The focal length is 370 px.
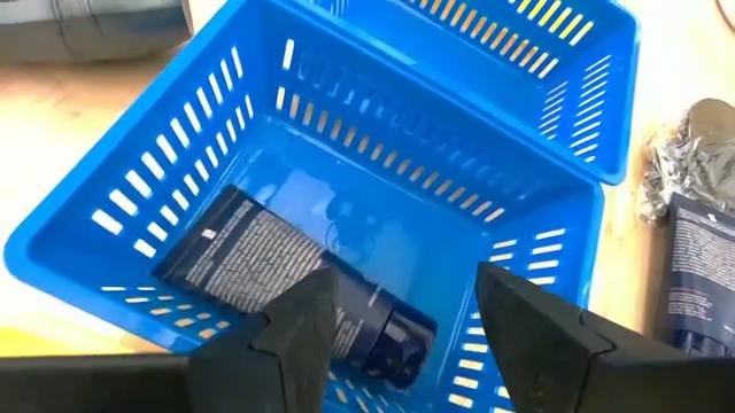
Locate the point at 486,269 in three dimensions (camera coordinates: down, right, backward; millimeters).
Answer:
(16, 31, -100)

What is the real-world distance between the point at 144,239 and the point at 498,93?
19.8 cm

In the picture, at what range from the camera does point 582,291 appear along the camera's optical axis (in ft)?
0.40

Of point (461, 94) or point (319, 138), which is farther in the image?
point (319, 138)

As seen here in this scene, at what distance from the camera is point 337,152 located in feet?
0.57

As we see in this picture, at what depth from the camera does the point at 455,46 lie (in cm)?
22.5

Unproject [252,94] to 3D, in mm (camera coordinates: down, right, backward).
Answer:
(-48, -49, -153)

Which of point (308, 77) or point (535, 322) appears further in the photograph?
point (308, 77)

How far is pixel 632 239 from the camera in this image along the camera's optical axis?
0.21 meters

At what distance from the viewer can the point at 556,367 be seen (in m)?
0.07

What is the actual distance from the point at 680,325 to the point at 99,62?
293 millimetres

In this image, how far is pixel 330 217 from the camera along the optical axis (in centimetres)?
16.4

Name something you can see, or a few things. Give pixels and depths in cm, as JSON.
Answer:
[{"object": "dark tube", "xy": [255, 255], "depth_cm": 13.5}, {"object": "blue tray", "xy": [151, 195], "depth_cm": 11.8}]

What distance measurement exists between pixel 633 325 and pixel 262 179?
0.664 feet

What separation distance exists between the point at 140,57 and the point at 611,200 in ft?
0.86

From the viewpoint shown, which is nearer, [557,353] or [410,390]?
[557,353]

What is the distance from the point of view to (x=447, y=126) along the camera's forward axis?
0.473 ft

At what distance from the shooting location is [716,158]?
0.23m
